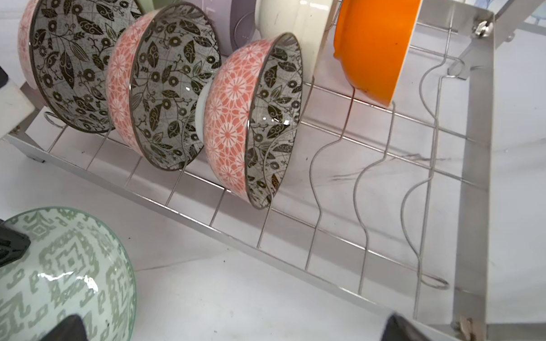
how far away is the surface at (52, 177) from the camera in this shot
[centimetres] Its depth is about 26.6 centimetres.
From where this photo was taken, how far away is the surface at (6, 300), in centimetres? I'd estimate 19.9 centimetres.
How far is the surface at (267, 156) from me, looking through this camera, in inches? Looks like 10.5 inches.
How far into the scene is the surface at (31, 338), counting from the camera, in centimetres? Its depth is about 20.4 centimetres.
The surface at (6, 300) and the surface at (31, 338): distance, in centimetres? 3.2 centimetres or so.
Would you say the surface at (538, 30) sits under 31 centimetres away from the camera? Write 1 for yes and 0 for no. 0
